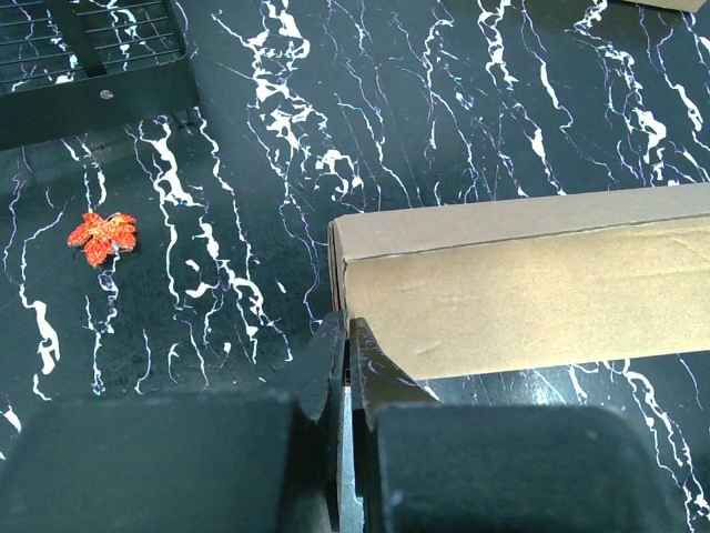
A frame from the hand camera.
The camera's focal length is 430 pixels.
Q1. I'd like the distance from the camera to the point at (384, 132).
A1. 37.6 centimeters

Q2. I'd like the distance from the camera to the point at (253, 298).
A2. 32.8 centimeters

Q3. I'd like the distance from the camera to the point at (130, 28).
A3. 36.5 centimeters

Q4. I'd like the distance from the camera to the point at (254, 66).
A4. 37.3 centimeters

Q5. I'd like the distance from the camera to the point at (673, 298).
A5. 14.9 centimeters

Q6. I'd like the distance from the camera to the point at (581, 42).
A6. 42.9 centimeters

